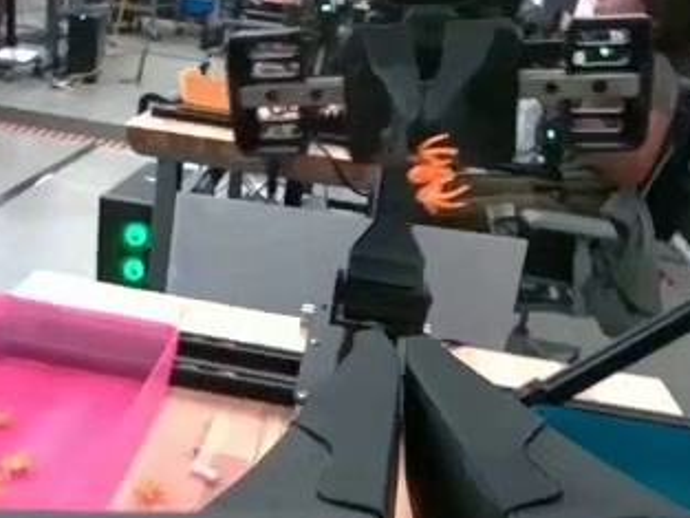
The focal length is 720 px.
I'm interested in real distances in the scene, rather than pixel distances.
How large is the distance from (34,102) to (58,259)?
261.2 cm

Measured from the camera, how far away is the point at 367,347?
0.098 metres

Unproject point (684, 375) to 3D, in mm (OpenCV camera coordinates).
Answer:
(1227, 422, 2588)

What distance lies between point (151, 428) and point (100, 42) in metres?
5.402

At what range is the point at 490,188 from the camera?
1.955 metres

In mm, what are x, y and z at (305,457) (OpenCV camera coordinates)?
(-4, 19, 67)

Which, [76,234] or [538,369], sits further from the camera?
[76,234]

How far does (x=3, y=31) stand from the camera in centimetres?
550.2

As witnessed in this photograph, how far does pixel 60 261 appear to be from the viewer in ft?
9.378

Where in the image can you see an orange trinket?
[435,175]

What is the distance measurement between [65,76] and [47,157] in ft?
6.219

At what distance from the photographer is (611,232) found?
188.1 cm

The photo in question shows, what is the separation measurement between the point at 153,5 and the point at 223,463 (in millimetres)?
5223

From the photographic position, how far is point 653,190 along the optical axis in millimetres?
1947

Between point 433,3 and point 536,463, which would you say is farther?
point 433,3

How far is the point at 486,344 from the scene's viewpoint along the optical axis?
1760mm

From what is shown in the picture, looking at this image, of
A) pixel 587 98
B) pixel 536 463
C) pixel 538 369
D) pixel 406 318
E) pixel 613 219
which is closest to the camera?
pixel 536 463

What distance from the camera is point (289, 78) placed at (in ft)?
1.069
